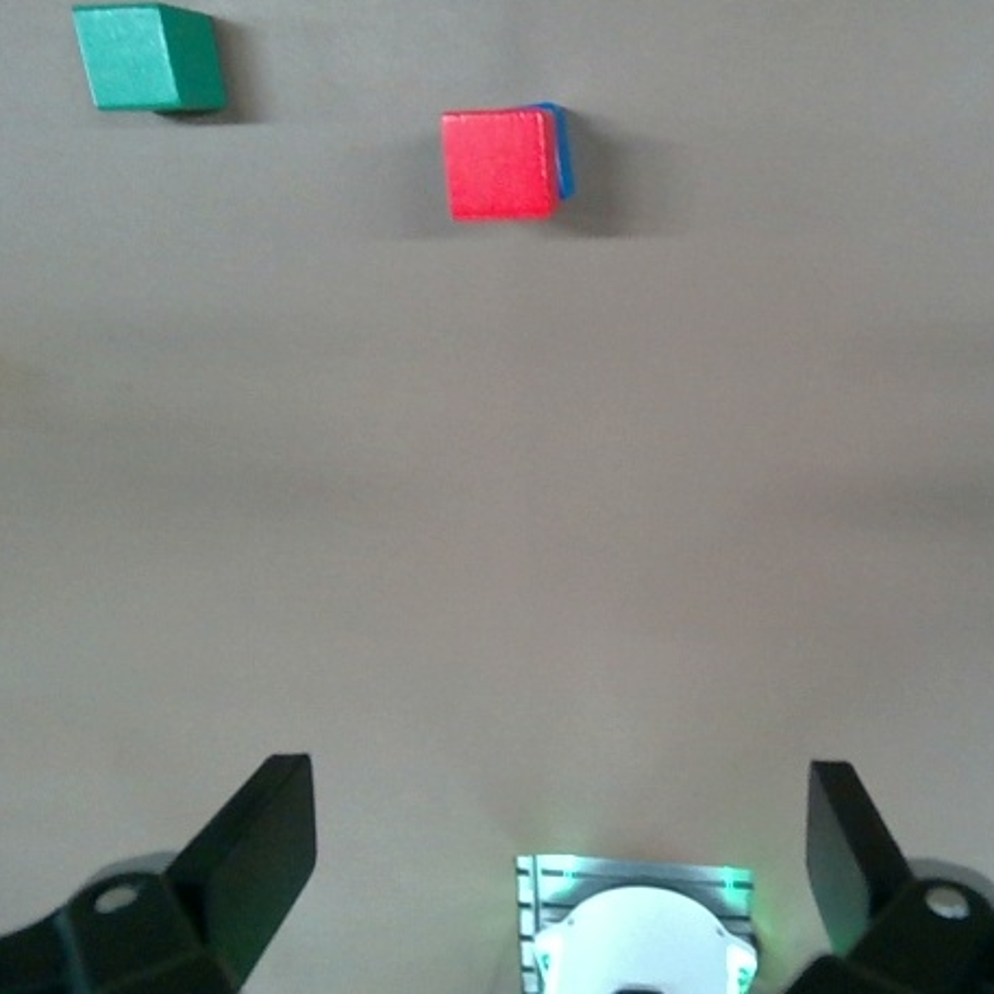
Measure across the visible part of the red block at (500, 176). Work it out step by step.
Real size ≈ 4.9 cm
Edges: (497, 111), (503, 218)
Apparent size = √((503 - 497)² + (218 - 111)²) = 107 px
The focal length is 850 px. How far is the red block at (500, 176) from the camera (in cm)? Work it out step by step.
Distance = focal length × real size / apparent size = 850 × 4.9 / 107 = 38.9 cm
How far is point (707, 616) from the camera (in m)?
0.596
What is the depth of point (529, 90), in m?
0.476
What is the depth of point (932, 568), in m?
0.570
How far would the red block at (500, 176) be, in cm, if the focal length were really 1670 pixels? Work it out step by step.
Distance = focal length × real size / apparent size = 1670 × 4.9 / 107 = 76.5 cm
